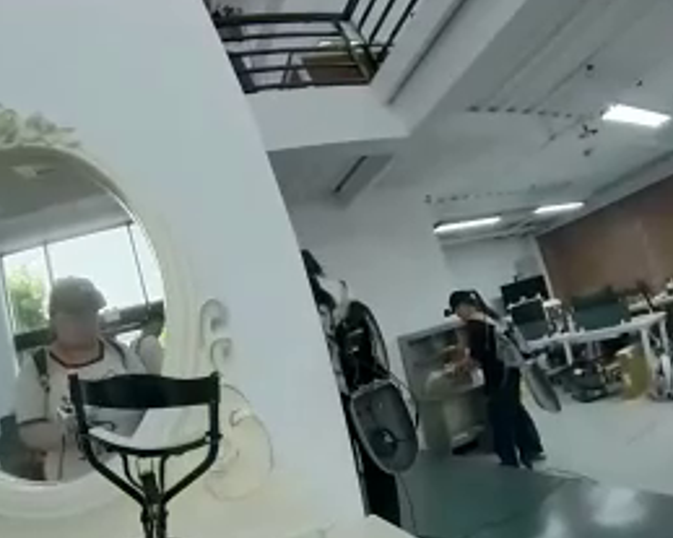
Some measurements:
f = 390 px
does the camera sit more than 11 feet from the spot at pixel (445, 222)
True or false?
=> True
What's the camera depth reading for the spot at pixel (505, 178) (feet)? Just the number.
=> 15.6
how far away is the spot at pixel (346, 456) from the camera in this shot
Measure in feet. Just the number.
=> 2.1
What's the difference between how far the spot at pixel (320, 224) is and how far the spot at pixel (183, 531) is from the camera (feet)? Just the number.
=> 11.2
Which is further off, the spot at pixel (497, 471) or the spot at pixel (22, 310)?
=> spot at pixel (497, 471)
Roughly how far is the spot at pixel (22, 310) from the spot at pixel (497, 471) in the actual scene (feet)? Just the number.
=> 11.1
